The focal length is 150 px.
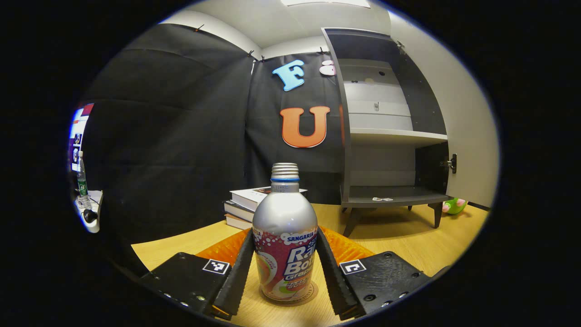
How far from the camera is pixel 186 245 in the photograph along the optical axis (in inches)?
9.65

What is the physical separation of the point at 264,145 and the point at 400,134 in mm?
729

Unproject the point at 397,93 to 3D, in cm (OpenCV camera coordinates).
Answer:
(54.2, -40.5, 49.0)

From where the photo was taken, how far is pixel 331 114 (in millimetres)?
770

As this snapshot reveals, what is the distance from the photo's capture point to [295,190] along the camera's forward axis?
0.120m

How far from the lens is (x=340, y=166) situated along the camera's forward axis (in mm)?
718

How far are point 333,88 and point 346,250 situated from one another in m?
0.983

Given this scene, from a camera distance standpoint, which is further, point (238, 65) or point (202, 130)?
point (238, 65)

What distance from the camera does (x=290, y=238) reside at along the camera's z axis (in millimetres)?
98

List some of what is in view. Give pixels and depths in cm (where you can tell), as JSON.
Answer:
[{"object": "worktop", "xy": [408, 236]}, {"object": "bottle", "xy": [285, 236], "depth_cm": 9.8}]

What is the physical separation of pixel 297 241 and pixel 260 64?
133.6 cm

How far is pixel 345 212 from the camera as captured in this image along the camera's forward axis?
571 mm

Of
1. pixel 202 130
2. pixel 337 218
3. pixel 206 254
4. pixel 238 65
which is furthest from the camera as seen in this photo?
pixel 238 65

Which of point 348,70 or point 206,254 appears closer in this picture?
point 206,254

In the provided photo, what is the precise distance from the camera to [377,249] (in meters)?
0.263

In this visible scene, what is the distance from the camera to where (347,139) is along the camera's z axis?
331 mm

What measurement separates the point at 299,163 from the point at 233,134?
45.0 cm

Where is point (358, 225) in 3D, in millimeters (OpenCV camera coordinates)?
(242, 243, 424)
